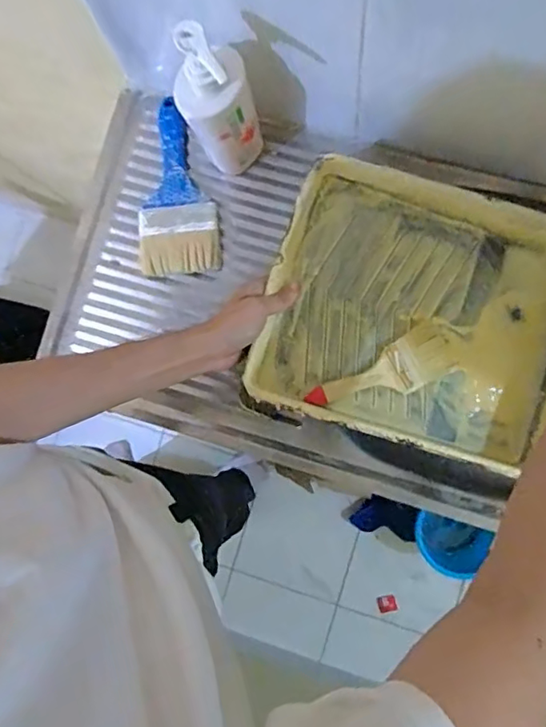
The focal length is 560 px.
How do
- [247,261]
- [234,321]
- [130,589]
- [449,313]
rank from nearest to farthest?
[130,589] → [234,321] → [449,313] → [247,261]

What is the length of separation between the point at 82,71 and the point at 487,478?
0.718 metres

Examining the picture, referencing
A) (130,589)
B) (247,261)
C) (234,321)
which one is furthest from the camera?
(247,261)

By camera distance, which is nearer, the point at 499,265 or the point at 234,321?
the point at 234,321

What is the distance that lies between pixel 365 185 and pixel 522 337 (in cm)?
25.3

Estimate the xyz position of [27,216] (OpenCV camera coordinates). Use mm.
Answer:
(-733, -439, 1727)

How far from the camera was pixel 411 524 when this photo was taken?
1407mm

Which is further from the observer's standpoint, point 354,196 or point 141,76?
point 141,76

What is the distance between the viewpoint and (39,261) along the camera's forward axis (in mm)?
1731

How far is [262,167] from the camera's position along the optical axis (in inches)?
27.94

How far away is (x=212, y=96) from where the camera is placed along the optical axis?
562mm

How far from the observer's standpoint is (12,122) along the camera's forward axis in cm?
103.5

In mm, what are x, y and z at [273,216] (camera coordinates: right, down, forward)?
(1, -183, 710)

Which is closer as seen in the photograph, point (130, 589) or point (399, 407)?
point (130, 589)

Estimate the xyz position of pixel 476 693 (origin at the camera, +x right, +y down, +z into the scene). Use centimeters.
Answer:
(10.7, 17.3, 28.1)

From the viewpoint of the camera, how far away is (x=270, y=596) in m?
1.432

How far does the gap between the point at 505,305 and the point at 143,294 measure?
17.40 inches

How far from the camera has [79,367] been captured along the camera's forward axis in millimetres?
526

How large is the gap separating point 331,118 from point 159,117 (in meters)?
0.223

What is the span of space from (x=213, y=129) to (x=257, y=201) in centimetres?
13.1

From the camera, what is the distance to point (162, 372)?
56.0 centimetres

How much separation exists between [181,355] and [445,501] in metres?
0.342

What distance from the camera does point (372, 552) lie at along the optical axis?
4.621 ft
